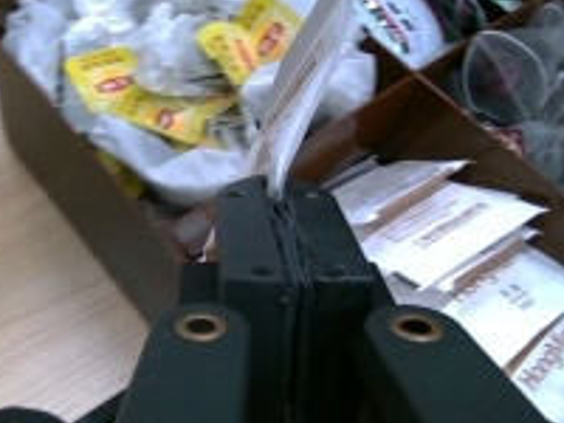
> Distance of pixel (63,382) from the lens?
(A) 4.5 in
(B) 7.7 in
B
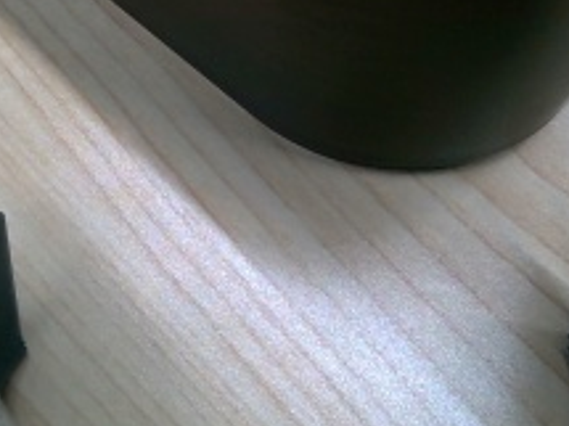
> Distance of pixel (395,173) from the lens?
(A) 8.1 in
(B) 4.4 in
B
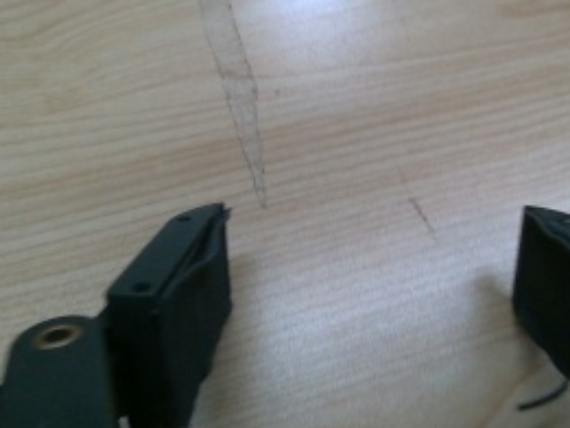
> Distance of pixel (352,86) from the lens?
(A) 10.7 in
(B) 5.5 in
B
